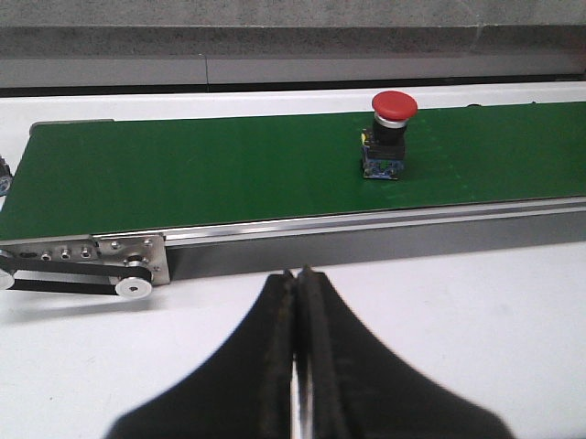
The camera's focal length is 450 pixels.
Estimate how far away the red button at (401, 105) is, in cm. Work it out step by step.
Physical size ≈ 3.7 cm
Edges: (373, 105), (417, 105)
Size in the image = 417 − 373 = 44 px
Distance from the camera = focal length × physical size / size in the image = 450 × 3.7 / 44 = 37.8 cm
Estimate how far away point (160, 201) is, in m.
0.38
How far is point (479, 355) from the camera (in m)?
0.37
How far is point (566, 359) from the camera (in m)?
0.37
